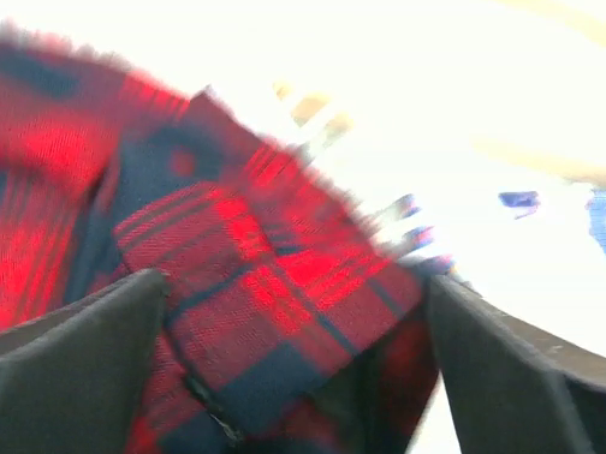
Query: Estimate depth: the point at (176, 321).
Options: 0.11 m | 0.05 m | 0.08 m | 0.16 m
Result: 0.16 m
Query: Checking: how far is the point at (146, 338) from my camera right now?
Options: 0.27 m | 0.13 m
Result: 0.13 m
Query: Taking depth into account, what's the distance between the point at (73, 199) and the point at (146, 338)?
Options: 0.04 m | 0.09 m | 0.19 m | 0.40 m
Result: 0.09 m
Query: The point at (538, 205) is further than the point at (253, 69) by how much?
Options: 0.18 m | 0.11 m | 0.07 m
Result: 0.18 m
